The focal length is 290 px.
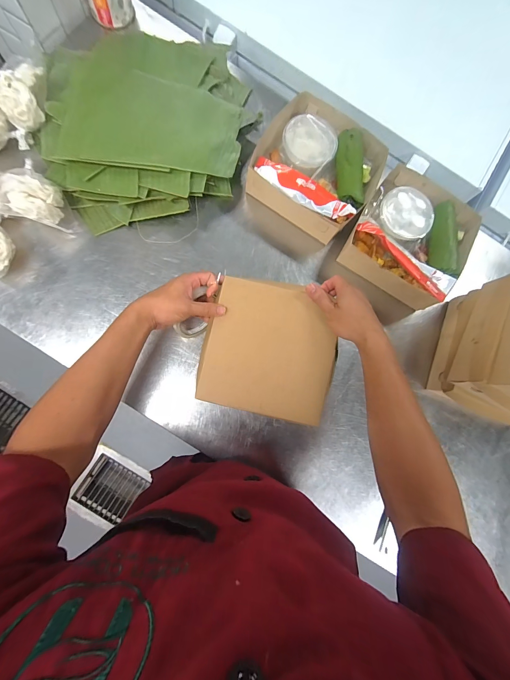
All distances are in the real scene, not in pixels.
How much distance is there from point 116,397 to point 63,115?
0.50m

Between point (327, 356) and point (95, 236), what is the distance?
0.47m

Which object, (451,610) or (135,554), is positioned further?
(451,610)

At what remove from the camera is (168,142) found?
50.3 cm

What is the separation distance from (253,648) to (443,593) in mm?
202

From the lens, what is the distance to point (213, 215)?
0.57 metres

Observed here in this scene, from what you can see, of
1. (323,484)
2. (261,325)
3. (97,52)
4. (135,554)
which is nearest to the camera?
(135,554)

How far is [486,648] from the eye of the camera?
0.22 meters

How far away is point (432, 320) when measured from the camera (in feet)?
1.94

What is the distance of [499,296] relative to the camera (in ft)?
1.56

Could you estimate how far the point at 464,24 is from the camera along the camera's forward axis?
2.704 feet

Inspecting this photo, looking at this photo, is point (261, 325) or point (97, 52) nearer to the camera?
point (261, 325)

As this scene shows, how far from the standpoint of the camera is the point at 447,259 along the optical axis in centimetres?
52.5

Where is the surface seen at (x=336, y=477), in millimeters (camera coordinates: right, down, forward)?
(147, 247, 518)

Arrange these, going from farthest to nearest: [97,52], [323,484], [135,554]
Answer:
[97,52] > [323,484] > [135,554]

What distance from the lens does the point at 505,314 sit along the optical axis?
44.7 centimetres

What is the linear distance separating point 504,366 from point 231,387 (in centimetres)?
39.2

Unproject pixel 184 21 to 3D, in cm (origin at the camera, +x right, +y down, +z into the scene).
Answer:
(-17.2, -76.9, 69.7)

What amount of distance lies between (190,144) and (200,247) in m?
0.17

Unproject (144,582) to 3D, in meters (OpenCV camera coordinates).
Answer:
(-0.072, 0.159, 0.189)

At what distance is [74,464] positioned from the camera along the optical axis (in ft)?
1.16

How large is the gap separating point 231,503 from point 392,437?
0.703ft

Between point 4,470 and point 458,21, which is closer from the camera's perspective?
point 4,470
